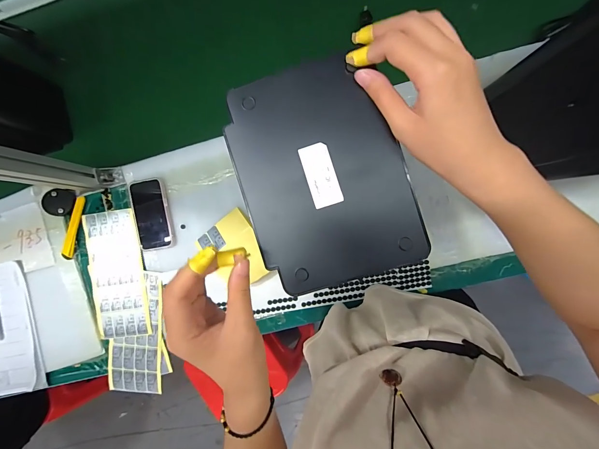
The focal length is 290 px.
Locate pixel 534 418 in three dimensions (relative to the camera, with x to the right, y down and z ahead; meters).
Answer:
(0.164, 0.135, 0.203)

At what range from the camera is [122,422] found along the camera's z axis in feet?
4.809

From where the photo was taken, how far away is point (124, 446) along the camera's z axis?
1.470 m

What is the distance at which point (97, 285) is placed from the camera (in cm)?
64.2

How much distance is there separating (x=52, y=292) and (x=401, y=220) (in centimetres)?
78.9

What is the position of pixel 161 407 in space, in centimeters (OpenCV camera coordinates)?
(-68.4, 90.3, 143.6)

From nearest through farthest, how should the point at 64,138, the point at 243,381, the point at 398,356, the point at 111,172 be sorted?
the point at 243,381, the point at 398,356, the point at 111,172, the point at 64,138

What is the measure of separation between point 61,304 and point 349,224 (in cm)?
74.1

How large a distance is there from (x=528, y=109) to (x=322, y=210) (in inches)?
15.40

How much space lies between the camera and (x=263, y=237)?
0.259m

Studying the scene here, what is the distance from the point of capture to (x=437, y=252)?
0.593 metres

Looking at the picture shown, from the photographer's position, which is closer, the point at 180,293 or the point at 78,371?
the point at 180,293

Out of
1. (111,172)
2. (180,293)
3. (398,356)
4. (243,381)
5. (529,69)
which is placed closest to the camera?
(180,293)

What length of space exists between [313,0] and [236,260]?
62.4 centimetres

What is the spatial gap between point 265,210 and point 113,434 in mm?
1842

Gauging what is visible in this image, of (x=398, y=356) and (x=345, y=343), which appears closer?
(x=398, y=356)

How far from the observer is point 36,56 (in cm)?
61.3

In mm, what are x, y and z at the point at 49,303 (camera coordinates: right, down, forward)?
(-570, 182, 664)

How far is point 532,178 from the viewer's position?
0.227 meters

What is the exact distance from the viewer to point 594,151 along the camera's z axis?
0.350 m

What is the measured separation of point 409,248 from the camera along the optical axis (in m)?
0.249

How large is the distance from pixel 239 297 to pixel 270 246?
2.07 inches

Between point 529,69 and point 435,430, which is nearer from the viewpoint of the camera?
point 435,430
